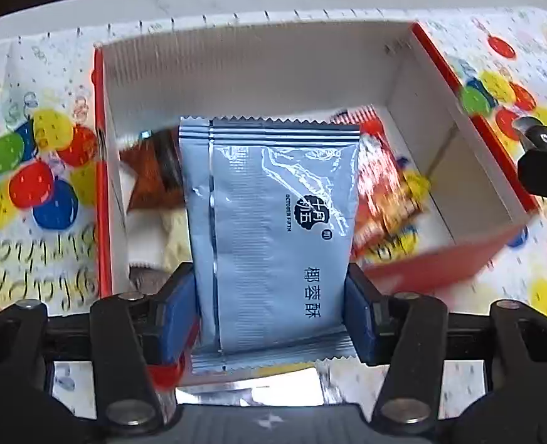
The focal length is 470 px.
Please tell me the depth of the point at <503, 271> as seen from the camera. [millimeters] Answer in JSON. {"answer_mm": 380}
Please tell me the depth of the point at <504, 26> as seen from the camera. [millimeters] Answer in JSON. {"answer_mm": 581}
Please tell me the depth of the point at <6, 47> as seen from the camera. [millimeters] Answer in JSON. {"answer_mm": 462}
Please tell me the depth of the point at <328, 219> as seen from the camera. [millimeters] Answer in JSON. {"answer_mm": 145}
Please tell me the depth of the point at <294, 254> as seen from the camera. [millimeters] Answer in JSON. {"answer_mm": 145}
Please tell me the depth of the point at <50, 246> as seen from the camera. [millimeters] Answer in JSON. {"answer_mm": 349}
